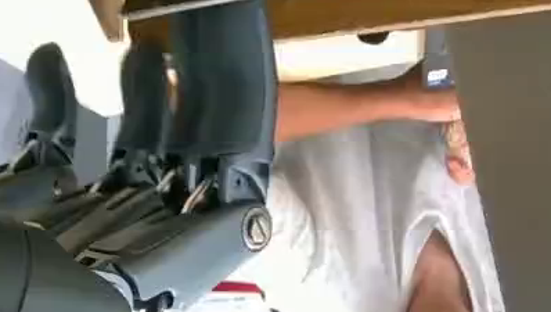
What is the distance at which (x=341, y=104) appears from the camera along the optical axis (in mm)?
563

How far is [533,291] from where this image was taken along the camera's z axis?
0.883 feet

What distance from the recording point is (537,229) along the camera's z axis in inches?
10.95

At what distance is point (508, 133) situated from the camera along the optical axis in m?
0.297

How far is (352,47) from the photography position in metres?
0.500

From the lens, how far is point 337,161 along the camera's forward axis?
641 mm

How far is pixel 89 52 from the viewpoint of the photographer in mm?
465

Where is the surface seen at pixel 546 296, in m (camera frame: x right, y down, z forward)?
(0.112, 0.058, 0.268)

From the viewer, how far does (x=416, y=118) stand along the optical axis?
0.599 metres

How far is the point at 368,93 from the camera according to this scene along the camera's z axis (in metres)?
0.570
